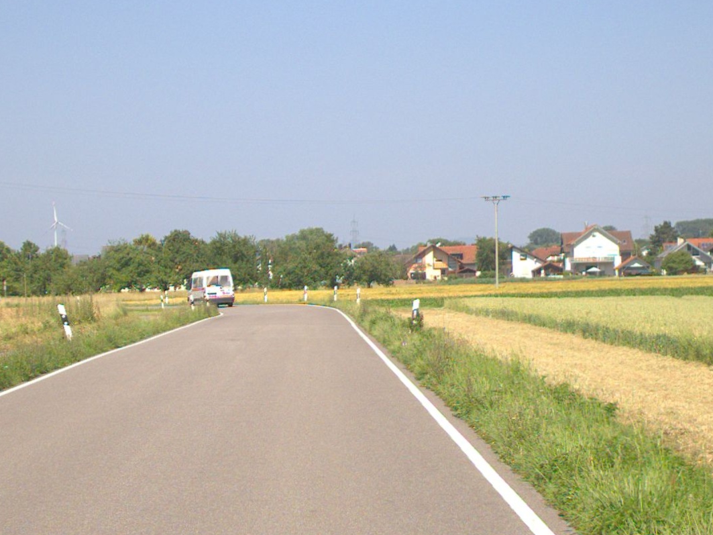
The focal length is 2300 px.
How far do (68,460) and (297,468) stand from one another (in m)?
2.31

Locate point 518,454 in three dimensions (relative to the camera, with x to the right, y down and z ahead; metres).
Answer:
(1.33, 1.52, 18.80)

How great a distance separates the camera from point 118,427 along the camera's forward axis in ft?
73.4

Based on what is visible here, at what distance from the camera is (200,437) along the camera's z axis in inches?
814

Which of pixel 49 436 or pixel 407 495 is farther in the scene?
pixel 49 436

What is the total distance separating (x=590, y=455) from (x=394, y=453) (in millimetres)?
3195

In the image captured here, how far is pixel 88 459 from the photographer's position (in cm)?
1865

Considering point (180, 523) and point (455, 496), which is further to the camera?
point (455, 496)

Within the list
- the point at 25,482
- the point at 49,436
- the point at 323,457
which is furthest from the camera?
the point at 49,436

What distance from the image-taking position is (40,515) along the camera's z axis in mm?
14378

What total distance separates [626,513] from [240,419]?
10.5 meters

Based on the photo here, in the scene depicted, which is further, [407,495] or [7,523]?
[407,495]

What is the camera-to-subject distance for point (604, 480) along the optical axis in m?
14.4

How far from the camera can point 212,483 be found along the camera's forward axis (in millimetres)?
16351

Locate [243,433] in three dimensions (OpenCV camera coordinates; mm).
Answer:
(-1037, 1512, 20965)

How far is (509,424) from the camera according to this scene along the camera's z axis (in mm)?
21306

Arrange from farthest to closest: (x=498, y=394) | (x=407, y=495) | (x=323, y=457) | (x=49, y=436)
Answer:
(x=498, y=394) → (x=49, y=436) → (x=323, y=457) → (x=407, y=495)

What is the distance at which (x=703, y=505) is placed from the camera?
13.3 metres

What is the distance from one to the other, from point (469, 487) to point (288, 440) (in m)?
4.25

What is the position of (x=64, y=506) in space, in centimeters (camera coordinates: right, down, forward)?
(-190, 155, 1494)

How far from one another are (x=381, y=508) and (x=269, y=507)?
722mm

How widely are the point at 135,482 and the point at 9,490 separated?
0.91 metres

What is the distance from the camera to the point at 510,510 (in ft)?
48.2
